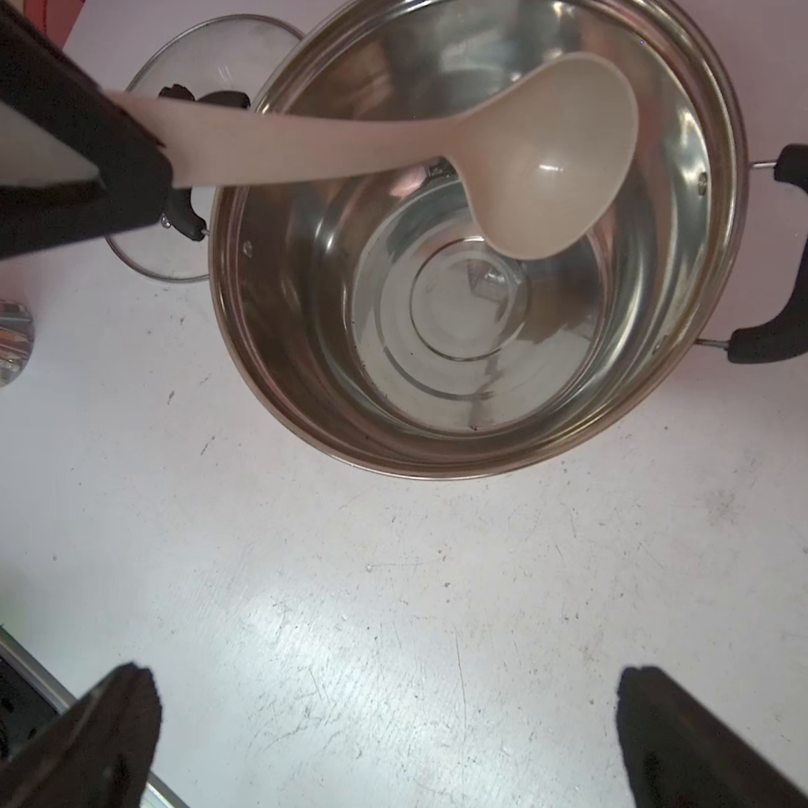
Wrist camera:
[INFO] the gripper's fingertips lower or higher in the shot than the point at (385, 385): Lower.
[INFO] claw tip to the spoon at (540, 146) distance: 25.2 cm.
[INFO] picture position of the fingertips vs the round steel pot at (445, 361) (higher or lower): Lower.
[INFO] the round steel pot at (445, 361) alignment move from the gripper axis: Right: 3.3 cm / down: 3.2 cm.
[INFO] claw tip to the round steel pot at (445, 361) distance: 27.3 cm.
